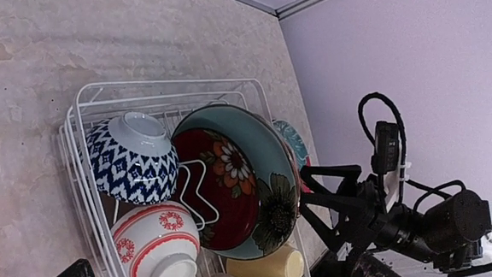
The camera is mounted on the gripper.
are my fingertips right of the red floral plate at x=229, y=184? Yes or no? No.
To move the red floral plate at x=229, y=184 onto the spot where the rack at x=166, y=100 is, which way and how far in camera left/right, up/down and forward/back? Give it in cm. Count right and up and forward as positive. (-9.6, +10.8, +12.3)
